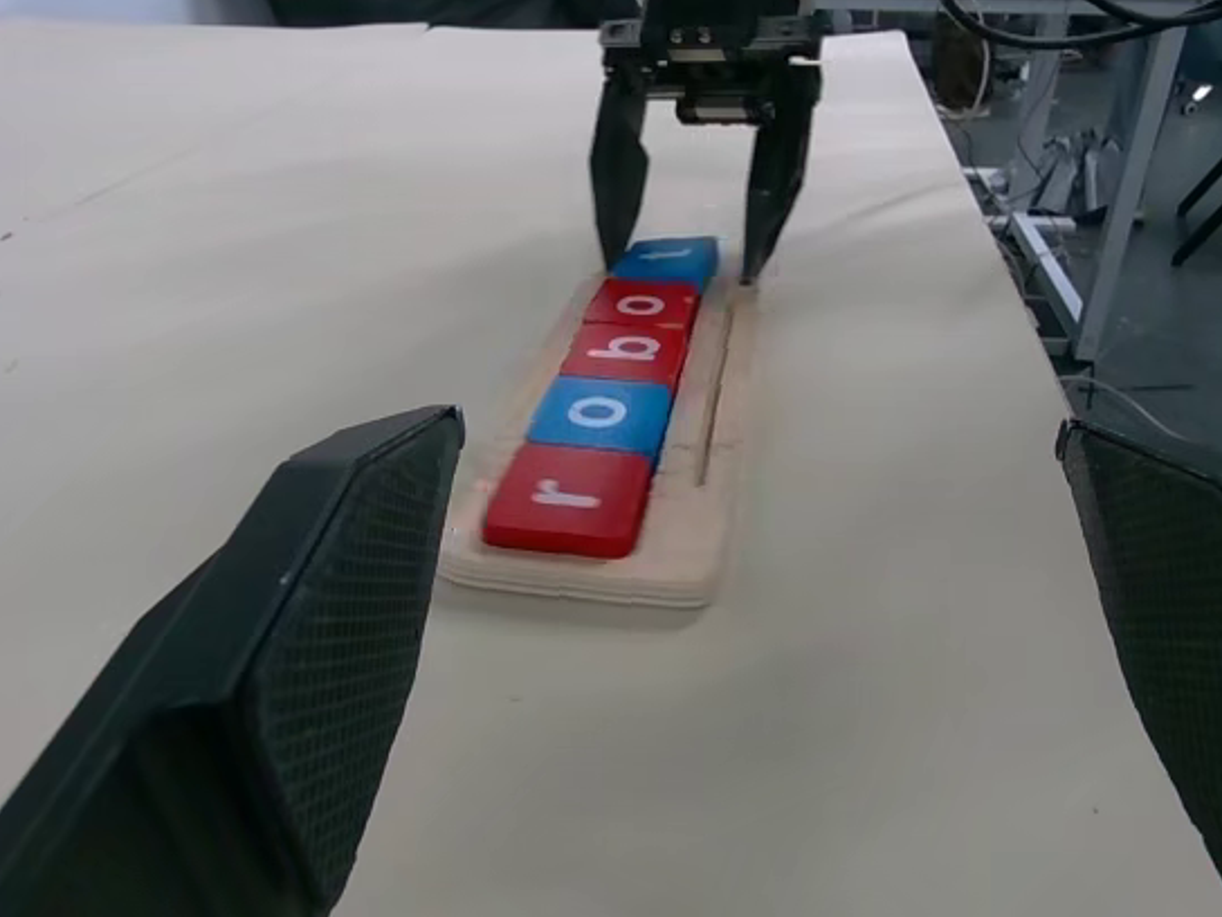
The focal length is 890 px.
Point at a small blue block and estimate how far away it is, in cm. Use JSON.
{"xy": [616, 416], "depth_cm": 20.3}
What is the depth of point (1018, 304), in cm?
29.7
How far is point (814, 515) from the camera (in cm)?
20.9
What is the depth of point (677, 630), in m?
0.18
